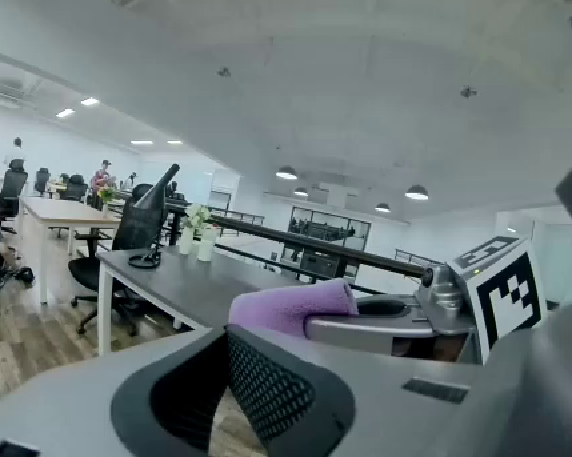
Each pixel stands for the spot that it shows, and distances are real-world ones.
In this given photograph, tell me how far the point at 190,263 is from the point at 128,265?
0.350 meters

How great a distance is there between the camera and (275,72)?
107.23 inches

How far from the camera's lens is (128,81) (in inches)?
66.96

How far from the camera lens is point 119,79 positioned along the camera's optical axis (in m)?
1.565

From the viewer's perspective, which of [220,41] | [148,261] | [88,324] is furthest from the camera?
[220,41]

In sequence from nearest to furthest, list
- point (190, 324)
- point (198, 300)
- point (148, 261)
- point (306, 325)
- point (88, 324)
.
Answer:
1. point (306, 325)
2. point (190, 324)
3. point (198, 300)
4. point (148, 261)
5. point (88, 324)

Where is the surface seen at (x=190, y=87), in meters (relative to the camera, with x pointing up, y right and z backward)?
(2.401, -1.469, -2.656)

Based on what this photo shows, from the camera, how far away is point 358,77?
266.9 centimetres

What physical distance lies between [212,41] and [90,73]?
5.667ft

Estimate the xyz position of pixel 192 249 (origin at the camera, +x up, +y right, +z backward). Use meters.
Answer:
(-0.150, -0.620, -1.246)

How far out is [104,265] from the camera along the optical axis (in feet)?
2.186

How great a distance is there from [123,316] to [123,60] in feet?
9.707

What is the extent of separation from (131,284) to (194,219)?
0.533m

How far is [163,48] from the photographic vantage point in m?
1.904

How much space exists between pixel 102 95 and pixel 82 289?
7.479 feet

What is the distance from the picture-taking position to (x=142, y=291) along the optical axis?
0.603 m

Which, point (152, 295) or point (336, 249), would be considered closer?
point (152, 295)

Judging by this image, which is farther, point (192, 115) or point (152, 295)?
point (192, 115)

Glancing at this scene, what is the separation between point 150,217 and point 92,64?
6.780 feet

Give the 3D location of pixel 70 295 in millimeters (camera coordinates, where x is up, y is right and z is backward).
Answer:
(-641, -1865, -1085)

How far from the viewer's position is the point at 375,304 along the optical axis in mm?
192

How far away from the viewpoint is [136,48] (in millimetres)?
1565

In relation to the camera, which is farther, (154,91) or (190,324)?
(154,91)
